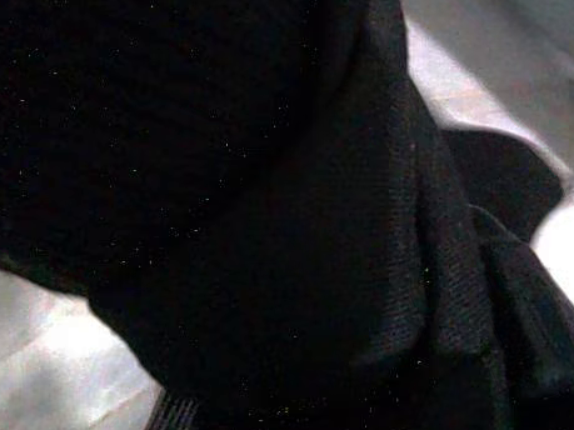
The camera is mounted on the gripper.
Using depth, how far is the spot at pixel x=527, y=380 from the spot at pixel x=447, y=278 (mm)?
15 millimeters.
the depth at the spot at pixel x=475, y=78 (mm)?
688 millimeters.
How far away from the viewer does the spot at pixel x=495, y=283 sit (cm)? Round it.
6 centimeters.
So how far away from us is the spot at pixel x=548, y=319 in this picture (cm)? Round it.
6 centimeters.
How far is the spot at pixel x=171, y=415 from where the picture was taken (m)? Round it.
0.07 meters.
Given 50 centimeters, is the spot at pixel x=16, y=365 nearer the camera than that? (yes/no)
No.
